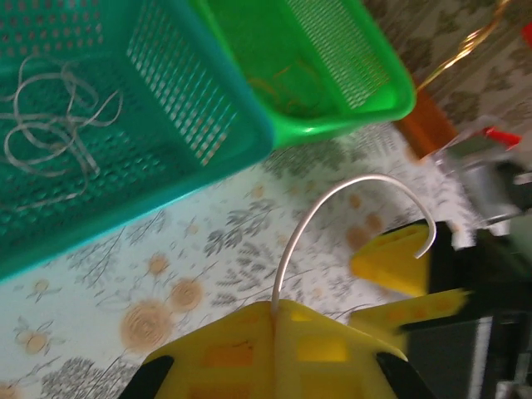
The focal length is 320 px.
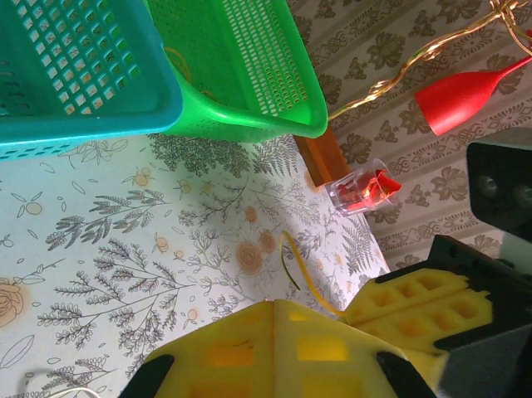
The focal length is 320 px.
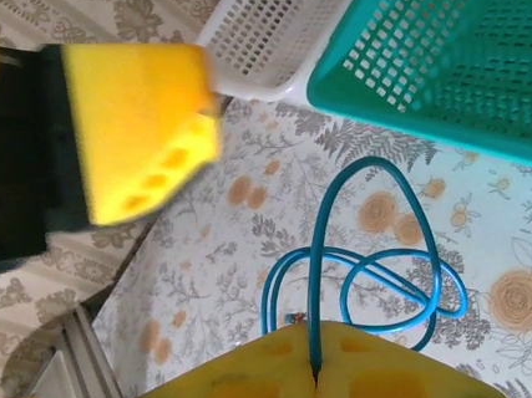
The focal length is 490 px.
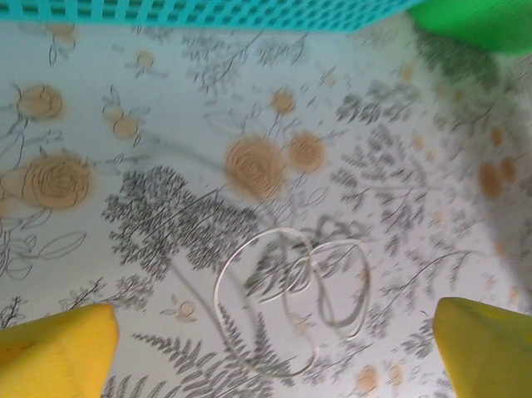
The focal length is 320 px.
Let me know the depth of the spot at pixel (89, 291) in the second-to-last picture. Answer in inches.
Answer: 31in
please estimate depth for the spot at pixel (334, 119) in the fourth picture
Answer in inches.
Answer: 9in
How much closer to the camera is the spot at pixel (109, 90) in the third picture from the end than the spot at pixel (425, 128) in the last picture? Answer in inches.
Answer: 2in
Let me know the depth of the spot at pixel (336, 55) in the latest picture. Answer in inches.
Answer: 10in
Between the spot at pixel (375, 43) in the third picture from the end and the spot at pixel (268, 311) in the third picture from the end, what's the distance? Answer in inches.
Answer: 26in
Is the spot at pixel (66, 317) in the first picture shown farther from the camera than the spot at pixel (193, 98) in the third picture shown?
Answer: yes
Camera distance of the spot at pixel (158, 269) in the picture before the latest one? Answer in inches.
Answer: 26in
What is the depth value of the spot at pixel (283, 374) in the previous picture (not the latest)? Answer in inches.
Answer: 3in
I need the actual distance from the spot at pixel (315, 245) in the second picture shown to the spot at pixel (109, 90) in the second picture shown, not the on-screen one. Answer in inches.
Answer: 13in
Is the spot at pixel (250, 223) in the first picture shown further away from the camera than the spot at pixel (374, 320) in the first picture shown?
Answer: yes
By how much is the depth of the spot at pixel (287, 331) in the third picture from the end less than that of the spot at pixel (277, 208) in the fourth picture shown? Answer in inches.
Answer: 5in
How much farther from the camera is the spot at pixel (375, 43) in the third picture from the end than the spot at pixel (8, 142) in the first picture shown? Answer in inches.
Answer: 13in
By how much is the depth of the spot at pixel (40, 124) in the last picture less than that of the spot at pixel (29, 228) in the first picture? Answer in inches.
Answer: 4in
